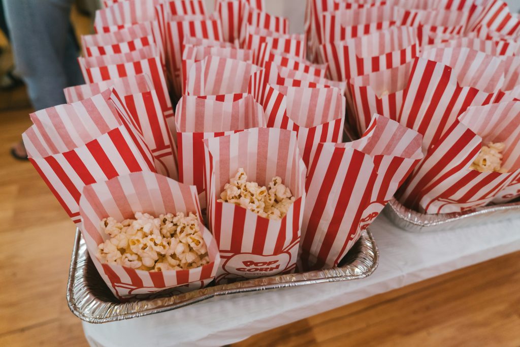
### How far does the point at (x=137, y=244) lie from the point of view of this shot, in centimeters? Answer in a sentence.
Seen from the camera, the point at (x=137, y=244) lies at a depth of 34.2 centimeters.

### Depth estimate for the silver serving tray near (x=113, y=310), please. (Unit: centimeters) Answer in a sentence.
The depth of the silver serving tray near (x=113, y=310) is 35.7 centimeters.

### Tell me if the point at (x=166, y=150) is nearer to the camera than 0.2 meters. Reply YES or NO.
NO

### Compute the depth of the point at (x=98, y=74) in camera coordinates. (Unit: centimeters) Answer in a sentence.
In this image, the depth of the point at (x=98, y=74) is roughly 48.5 centimeters.

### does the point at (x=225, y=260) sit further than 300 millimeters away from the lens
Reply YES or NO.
YES

